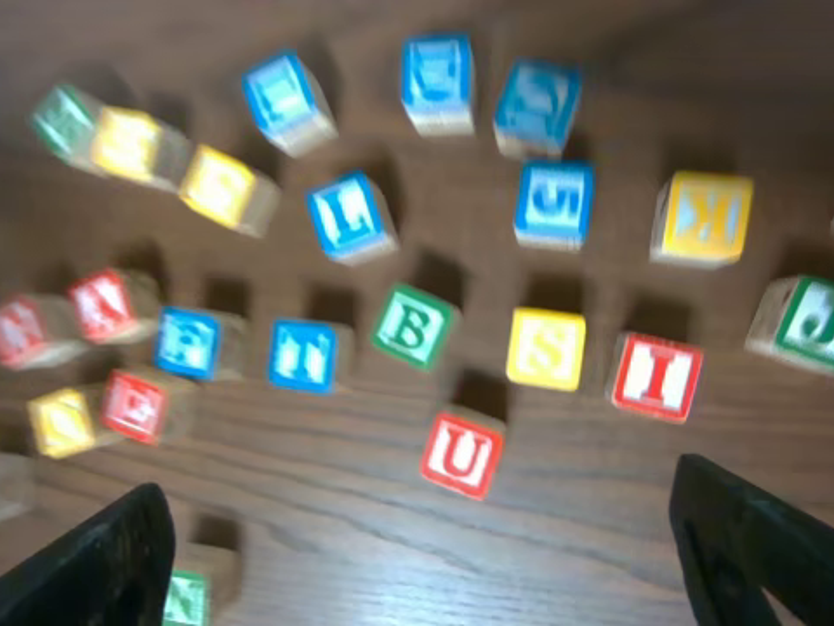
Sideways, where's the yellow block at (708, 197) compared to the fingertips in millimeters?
122 mm right
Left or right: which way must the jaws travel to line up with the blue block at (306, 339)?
left
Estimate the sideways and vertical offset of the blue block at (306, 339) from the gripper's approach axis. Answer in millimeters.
46 mm left, 51 mm down
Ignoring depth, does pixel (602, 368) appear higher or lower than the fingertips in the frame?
higher
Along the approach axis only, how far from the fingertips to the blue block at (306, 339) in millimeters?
162 mm
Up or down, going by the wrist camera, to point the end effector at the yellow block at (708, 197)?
up
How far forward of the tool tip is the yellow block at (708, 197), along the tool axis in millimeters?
154 mm
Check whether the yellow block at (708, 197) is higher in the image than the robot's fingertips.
yes
